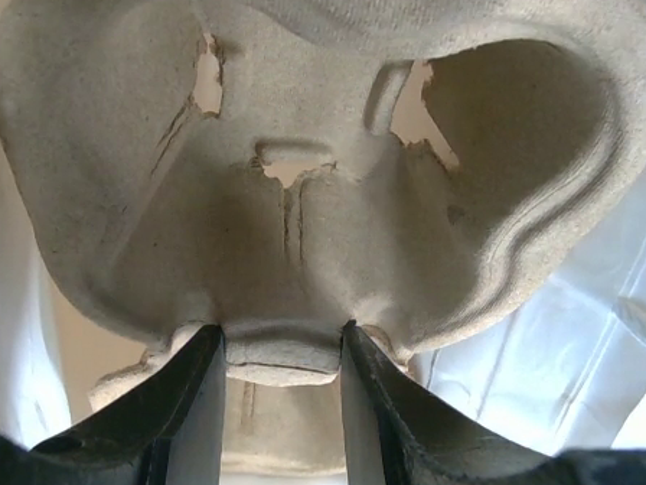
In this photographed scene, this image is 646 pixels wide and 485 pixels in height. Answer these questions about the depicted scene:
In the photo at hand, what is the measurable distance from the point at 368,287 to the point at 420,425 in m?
0.065

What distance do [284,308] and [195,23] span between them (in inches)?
2.60

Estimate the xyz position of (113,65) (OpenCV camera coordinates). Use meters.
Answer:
(-0.034, -0.028, 0.090)

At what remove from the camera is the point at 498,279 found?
0.124 m

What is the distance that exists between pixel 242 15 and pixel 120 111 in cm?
3.1

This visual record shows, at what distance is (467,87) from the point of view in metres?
0.117

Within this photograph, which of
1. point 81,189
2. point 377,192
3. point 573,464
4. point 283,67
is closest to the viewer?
point 573,464

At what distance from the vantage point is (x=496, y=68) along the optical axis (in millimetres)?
109

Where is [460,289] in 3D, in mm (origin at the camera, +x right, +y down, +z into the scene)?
(31, 11, 131)

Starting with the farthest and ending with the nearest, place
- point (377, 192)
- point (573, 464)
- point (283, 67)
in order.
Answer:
1. point (377, 192)
2. point (283, 67)
3. point (573, 464)

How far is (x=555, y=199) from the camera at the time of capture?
0.104 m

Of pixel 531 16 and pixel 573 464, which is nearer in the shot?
pixel 573 464

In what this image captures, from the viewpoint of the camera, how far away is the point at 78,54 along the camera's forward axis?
0.082 metres

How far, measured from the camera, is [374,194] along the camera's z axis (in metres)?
0.146

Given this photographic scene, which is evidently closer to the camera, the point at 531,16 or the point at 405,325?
the point at 531,16

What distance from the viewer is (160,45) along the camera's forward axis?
0.328 ft

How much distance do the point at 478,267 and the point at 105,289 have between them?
8.0 cm

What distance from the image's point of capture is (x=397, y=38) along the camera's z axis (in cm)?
7.8

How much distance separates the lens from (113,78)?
9.2 cm

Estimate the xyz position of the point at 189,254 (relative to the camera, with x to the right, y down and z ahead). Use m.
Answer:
(-0.032, 0.003, 0.135)

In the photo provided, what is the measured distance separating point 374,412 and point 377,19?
0.188 ft

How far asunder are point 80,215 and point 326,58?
0.060 m

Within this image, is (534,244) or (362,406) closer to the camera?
(362,406)
